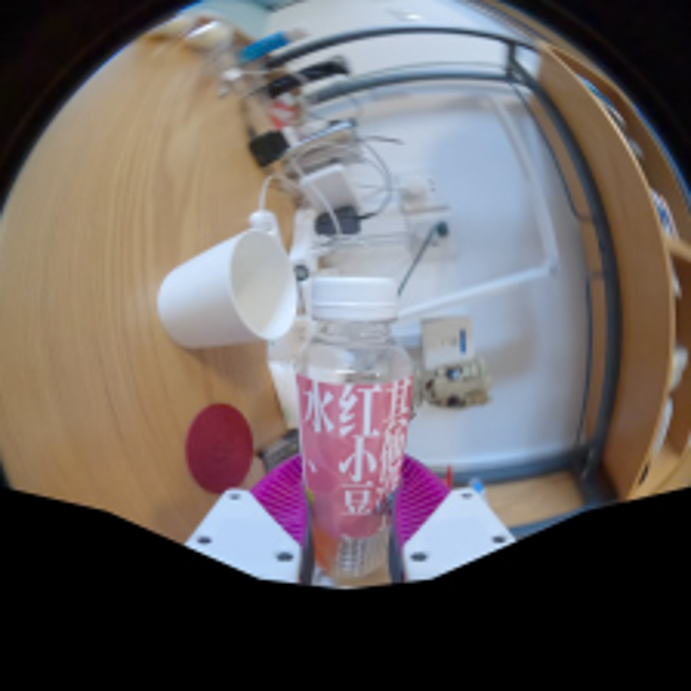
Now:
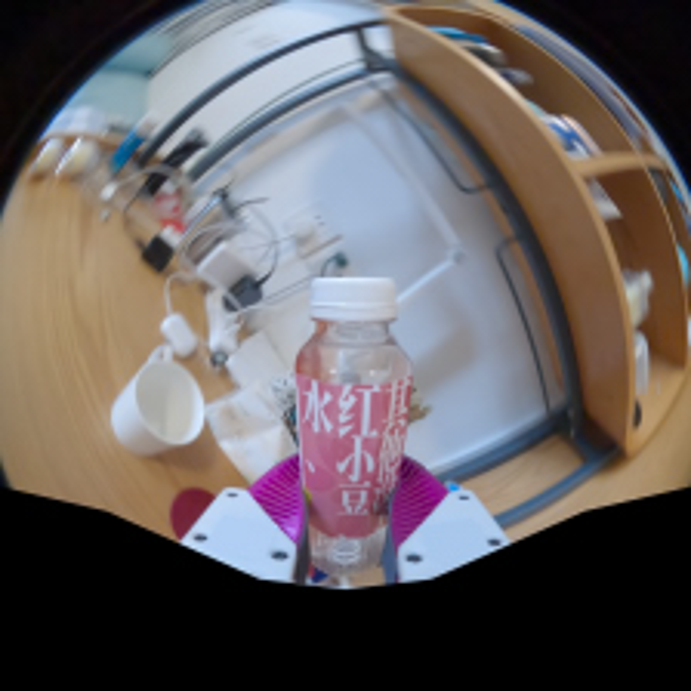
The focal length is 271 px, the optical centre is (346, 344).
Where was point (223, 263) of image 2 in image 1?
[334, 184]
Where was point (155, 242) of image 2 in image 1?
[273, 134]
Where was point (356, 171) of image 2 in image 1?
[479, 156]
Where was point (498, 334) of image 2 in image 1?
[556, 356]
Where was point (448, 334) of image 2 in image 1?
[517, 338]
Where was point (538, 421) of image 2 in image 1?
[562, 451]
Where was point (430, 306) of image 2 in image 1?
[510, 305]
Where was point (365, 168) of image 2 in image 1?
[488, 157]
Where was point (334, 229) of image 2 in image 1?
[445, 198]
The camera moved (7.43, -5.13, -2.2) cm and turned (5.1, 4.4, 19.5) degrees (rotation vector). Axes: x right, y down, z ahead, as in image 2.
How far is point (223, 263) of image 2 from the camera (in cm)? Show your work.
Same point in image 1: (334, 184)
Lens distortion: too large to triangulate
Depth by eye ≈ 37.4 cm
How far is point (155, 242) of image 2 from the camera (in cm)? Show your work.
Same point in image 1: (273, 134)
Lens distortion: too large to triangulate
Depth by eye ≈ 28.5 cm
